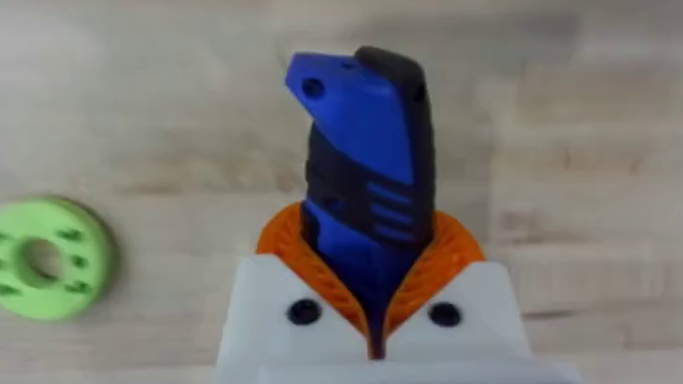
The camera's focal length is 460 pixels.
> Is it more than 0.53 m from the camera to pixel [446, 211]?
no
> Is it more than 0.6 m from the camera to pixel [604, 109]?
no
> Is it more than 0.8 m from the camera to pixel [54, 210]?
no
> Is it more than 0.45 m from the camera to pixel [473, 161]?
no
